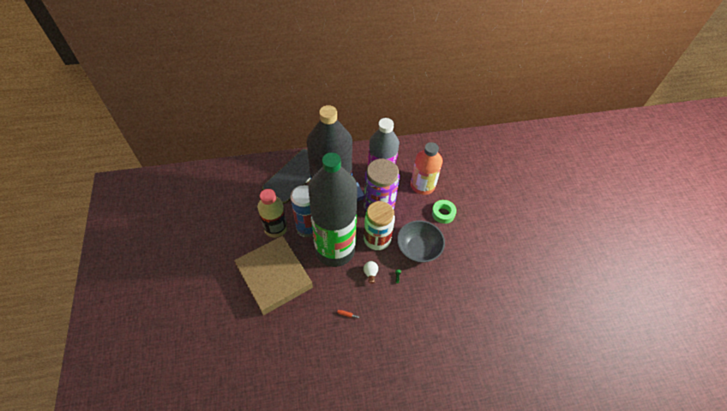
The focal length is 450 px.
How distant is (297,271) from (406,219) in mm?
283

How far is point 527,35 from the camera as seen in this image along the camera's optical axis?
1.312 meters

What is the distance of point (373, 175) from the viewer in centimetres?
94.8

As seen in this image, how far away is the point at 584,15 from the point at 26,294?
7.460 feet

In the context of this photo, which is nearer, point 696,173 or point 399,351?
point 399,351

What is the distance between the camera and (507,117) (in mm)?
1603

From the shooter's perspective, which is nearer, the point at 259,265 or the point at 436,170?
the point at 259,265

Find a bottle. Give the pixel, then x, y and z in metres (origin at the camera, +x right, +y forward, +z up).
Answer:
(426, 169), at (0.141, 1.009, 0.080)

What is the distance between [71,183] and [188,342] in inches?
66.66

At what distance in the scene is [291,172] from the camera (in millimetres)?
1101

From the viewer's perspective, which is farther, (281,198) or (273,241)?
(281,198)

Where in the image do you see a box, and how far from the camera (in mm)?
[273, 275], 928 mm

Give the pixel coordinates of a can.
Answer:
[302, 211]

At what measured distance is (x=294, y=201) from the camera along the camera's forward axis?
2.970 ft

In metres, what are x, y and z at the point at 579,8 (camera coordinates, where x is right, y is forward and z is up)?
(0.608, 1.268, 0.555)

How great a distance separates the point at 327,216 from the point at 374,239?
0.184 meters

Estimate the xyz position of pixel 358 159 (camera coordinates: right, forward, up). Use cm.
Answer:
(-1.2, 114.2, 11.6)

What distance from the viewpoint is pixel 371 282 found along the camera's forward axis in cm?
93.8

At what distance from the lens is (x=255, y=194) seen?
107.1 centimetres

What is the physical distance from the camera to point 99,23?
3.426 ft
